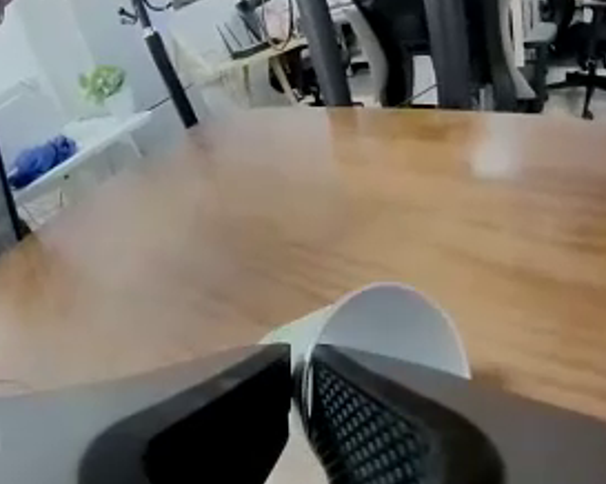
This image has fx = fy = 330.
Camera distance of the spot at (247,134)? I need it in millimetres. -> Around 547 mm.
From the camera, how far is the spot at (416,69)? I need it in millimetres. -> The depth is 886 mm.
Report the depth value at the spot at (538,229). I need it in millimetres. -> Maybe 222 mm.
Assess if the spot at (394,112) is at a larger distance from the camera than the spot at (240,247). -> yes
